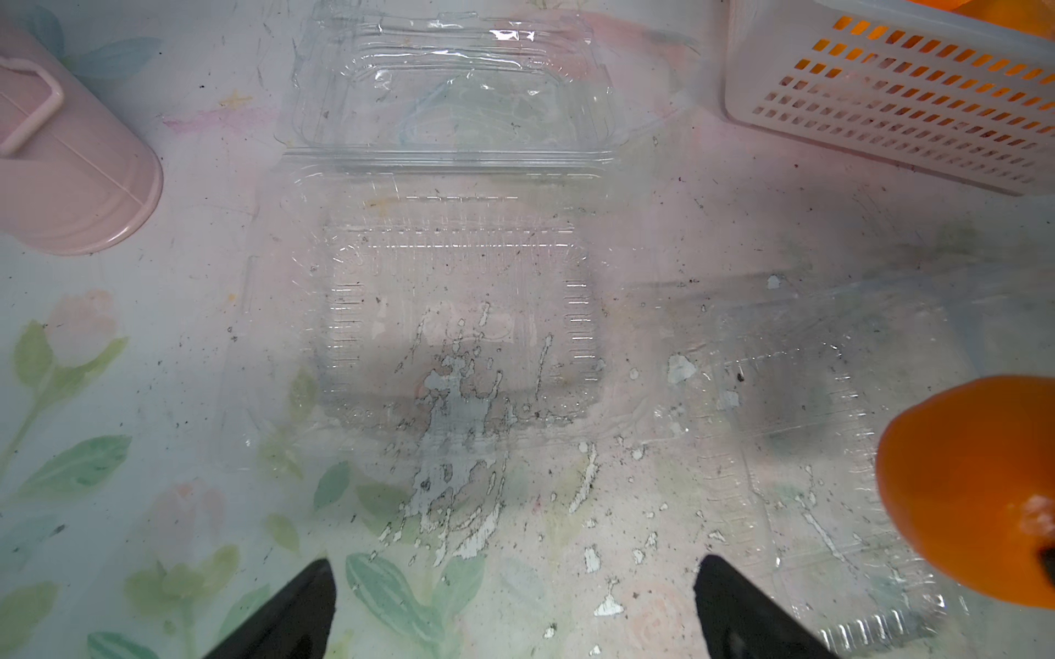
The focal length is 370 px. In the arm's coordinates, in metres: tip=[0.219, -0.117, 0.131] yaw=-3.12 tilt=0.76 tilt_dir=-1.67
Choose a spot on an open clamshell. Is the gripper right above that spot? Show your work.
Open clamshell: at (451, 229)
Where the gripper would land: (492, 510)
Error right in the picture: about -0.030 m
Error up in the picture: about 0.170 m
Picture right, in the arm's axes = (cos(yaw), sin(yaw)) = (cos(-3.12), sin(-3.12)) = (-1.000, -0.022)
Picture up, in the arm's axes = (-sin(yaw), cos(yaw)) = (0.022, -1.000)
Move = error right * picture right + error up * picture up = -0.030 * (-1.000, -0.022) + 0.170 * (0.022, -1.000) = (0.034, -0.169) m
Goal = tip + move = (0.219, -0.117) + (0.034, -0.169) = (0.253, -0.286) m
Distance to move = sqrt(0.034^2 + (-0.169)^2) = 0.172 m
Lined up (within 0.02 m)? 0.172 >= 0.02, so no
